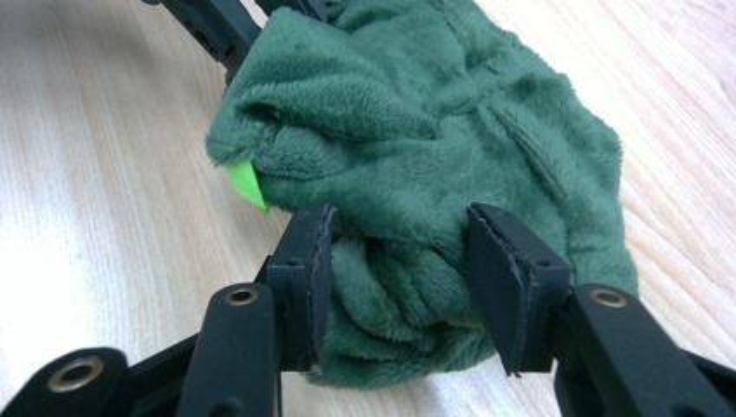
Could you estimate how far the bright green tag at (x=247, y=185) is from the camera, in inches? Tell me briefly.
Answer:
Around 4.6 inches.
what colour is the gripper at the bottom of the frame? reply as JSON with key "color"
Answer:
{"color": "black"}
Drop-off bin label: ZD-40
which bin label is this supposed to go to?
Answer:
It should go to the bin labeled ZD-40.
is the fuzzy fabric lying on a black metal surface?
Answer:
No, it's light wood grain.
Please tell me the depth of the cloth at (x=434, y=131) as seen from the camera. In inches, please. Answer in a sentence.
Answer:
It's about 4.8 inches away.
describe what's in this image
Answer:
A crumpled, fuzzy green cloth with a bright green tag lies on a light wood-grain surface, with black gripper fingers at the bottom and more dark robotic parts at the top.
